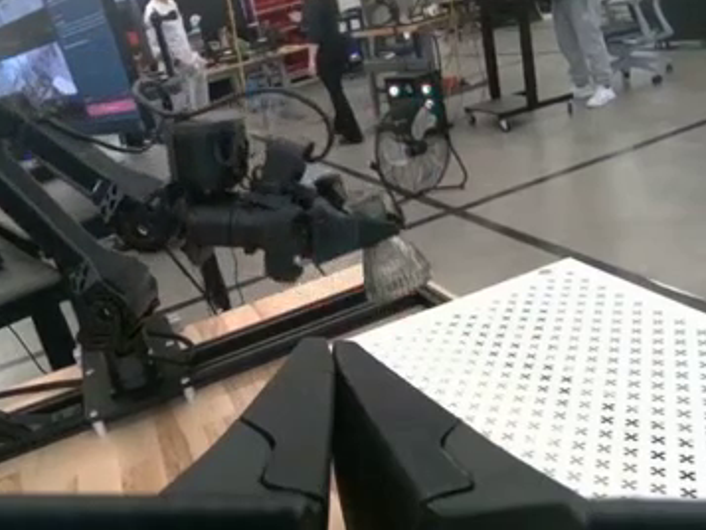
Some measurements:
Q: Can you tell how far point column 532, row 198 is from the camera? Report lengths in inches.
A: Looks like 136.4in.
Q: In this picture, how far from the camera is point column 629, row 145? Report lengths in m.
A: Roughly 3.928m from the viewpoint.
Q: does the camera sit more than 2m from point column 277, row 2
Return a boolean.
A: true
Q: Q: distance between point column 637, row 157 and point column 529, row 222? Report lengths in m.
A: Around 0.993m, point to point.
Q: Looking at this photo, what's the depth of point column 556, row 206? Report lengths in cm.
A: Roughly 333.0cm.
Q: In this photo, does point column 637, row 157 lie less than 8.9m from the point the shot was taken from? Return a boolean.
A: true
